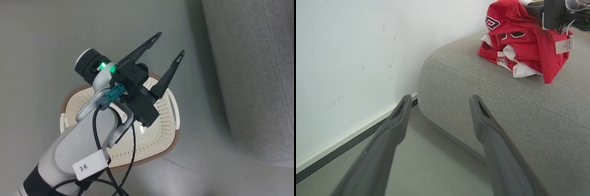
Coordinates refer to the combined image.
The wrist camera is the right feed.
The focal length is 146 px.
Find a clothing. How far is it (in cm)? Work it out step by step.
Position in the image: (517, 40)
Endpoints: (485, 17), (563, 65)
Apparent span = sqrt((563 - 485)^2 + (65 - 17)^2) = 92 px
Real span ≈ 20.4 cm
Distance = focal length * real span / apparent span = 146 * 20.4 / 92 = 32.4 cm
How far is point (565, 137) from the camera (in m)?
0.281
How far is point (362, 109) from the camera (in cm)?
48.2
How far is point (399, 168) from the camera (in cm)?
47.1
